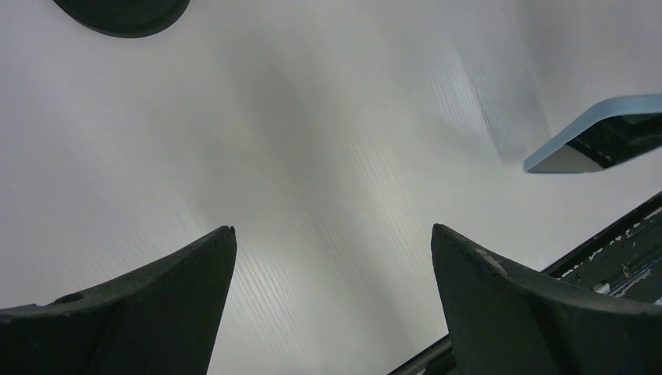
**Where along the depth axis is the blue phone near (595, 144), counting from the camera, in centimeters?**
24

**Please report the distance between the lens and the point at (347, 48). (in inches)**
13

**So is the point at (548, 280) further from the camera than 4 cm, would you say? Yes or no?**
yes

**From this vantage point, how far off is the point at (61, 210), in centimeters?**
27

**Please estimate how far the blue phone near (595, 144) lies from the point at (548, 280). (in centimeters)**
21

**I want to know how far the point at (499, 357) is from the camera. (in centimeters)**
9

